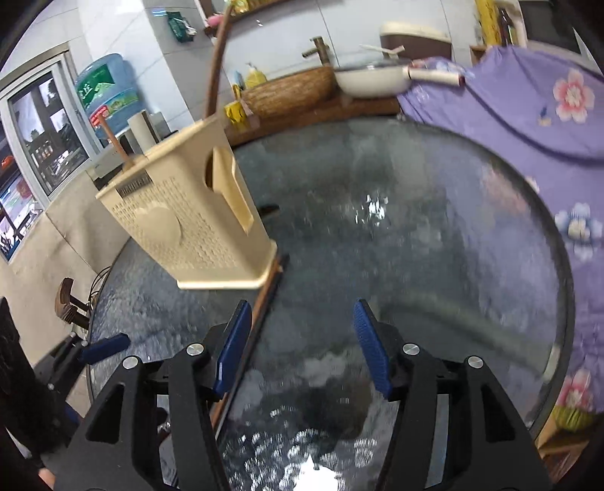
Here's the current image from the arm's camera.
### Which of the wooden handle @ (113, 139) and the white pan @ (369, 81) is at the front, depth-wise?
The wooden handle

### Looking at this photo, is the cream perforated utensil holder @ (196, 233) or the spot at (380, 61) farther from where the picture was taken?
The spot at (380, 61)

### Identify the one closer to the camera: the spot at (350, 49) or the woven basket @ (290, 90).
The woven basket @ (290, 90)

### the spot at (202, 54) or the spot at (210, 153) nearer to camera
The spot at (210, 153)

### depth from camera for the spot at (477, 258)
17.3 centimetres

